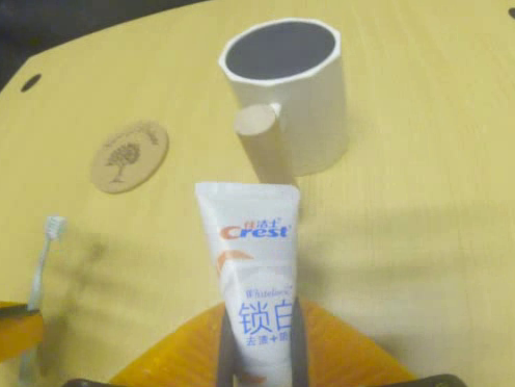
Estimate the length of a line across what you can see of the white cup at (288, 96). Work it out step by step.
Actual span ≈ 6.1 cm
Edge pixels: (238, 101), (344, 91)
Apparent span = √((344 - 238)² + (101 - 91)²) = 106 px
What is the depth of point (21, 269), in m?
0.27
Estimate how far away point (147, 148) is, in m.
0.30
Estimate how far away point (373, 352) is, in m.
0.10
